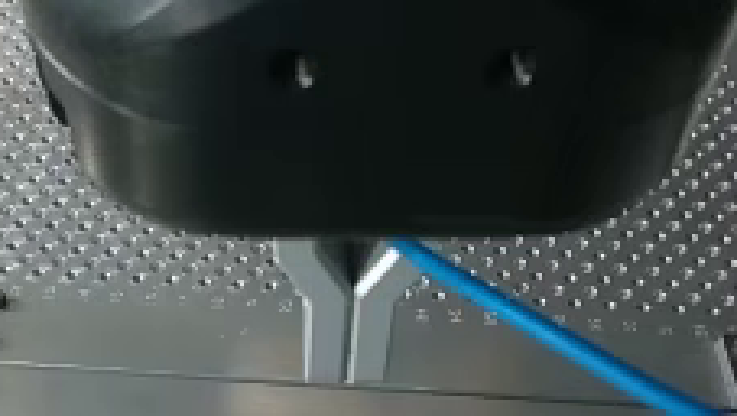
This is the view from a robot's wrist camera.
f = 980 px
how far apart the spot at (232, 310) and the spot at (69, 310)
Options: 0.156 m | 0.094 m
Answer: 0.094 m
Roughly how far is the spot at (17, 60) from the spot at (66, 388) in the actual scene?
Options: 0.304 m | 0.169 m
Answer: 0.304 m
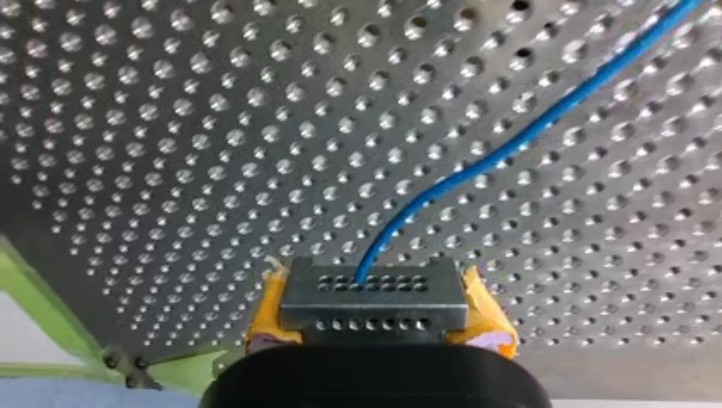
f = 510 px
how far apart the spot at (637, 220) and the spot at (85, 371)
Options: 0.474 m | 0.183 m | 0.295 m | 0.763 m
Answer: 0.474 m
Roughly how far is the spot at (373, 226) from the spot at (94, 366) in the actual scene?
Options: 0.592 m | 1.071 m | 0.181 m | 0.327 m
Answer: 0.327 m
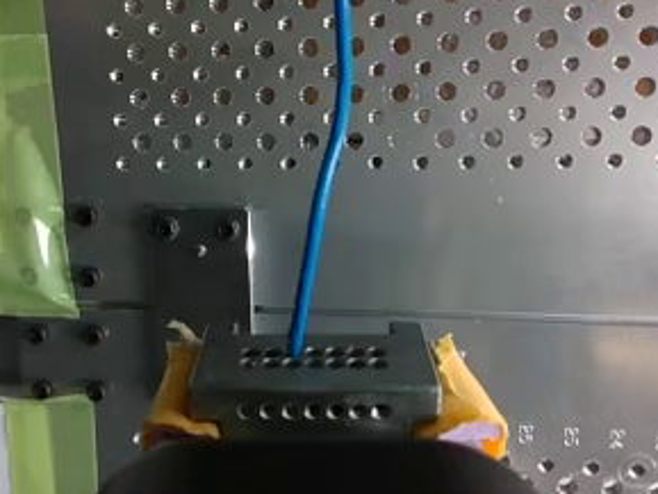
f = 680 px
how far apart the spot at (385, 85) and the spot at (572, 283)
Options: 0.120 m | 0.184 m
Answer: 0.120 m
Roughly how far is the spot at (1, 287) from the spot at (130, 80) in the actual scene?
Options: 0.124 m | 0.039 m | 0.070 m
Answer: 0.124 m
